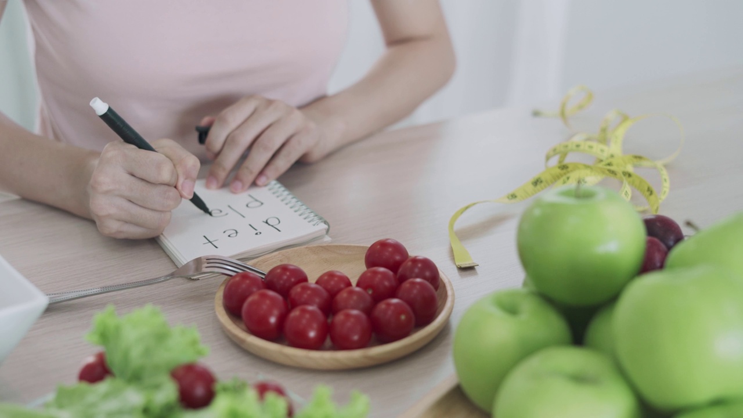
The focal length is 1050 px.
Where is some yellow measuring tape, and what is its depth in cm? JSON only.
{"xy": [580, 170], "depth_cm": 95.4}
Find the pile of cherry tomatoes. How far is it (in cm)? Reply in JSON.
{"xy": [339, 301], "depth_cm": 70.2}
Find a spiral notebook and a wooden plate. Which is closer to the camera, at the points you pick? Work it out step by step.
Spiral notebook: at (241, 224), depth ≈ 87.5 cm
Wooden plate: at (328, 353), depth ≈ 65.9 cm
Depths: 65.9 < 87.5
Closer: wooden plate
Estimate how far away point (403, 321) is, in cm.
67.6
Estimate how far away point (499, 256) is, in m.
0.825
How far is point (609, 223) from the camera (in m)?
0.582
